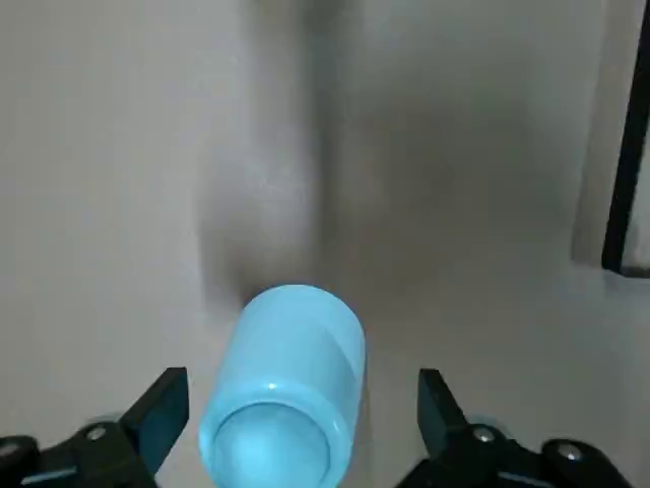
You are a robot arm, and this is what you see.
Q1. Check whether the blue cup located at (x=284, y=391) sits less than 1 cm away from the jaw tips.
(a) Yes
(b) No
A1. (b)

